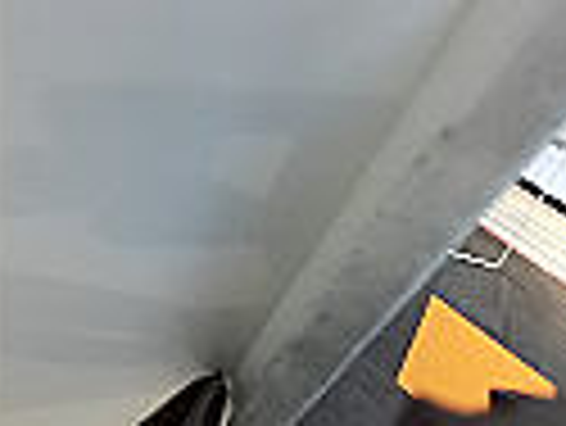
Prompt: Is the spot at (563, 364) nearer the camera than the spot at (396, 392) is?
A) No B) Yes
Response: A

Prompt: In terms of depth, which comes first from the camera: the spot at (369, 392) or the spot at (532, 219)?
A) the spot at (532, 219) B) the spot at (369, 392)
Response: B

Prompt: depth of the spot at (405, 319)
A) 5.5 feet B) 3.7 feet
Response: A

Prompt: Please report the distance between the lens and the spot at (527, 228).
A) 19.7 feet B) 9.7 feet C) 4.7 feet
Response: B

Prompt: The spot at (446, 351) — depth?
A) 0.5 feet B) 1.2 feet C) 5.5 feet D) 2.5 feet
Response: C

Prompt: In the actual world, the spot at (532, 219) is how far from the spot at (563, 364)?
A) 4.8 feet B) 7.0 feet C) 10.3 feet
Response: A

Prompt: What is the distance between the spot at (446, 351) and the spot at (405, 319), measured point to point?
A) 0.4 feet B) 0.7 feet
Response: B

